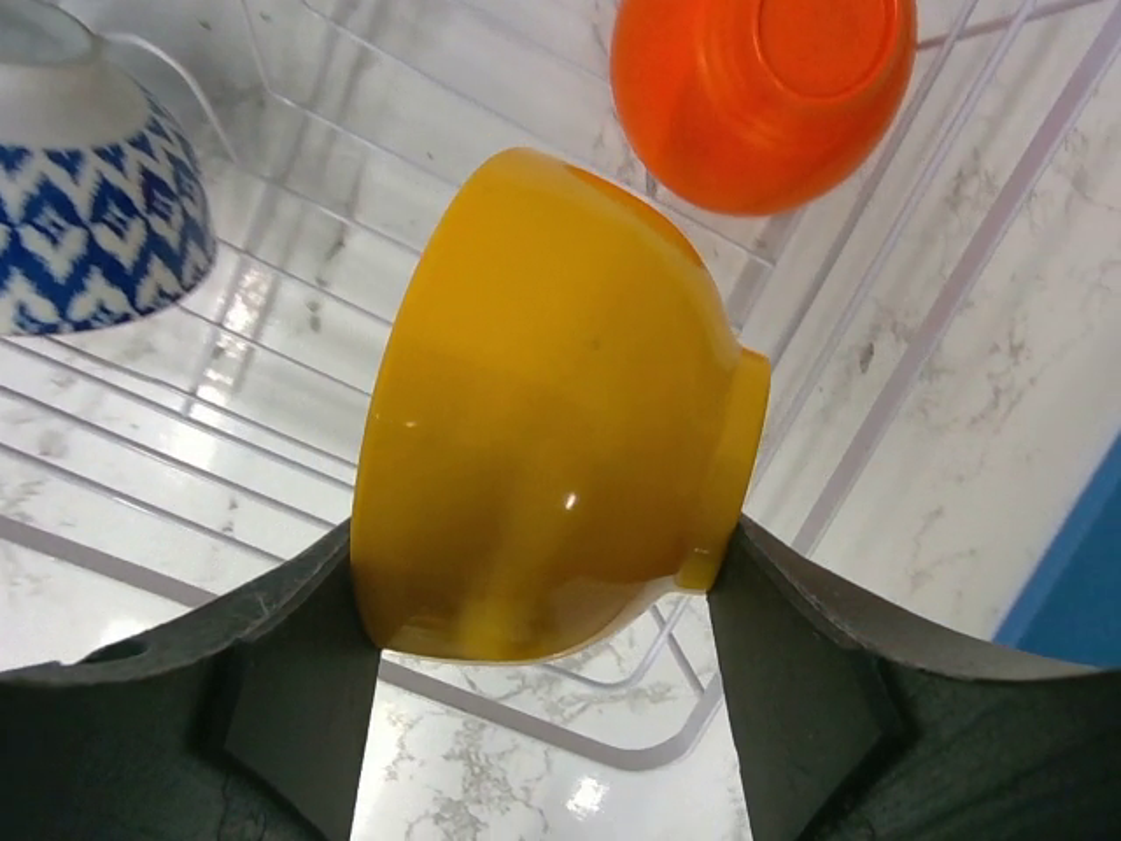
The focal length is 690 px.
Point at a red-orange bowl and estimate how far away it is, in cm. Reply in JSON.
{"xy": [762, 90], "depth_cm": 21.2}
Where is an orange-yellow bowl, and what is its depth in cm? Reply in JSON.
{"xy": [543, 419], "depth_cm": 10.3}
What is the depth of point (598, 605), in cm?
11.8
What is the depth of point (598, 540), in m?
0.110
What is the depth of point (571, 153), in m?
0.284
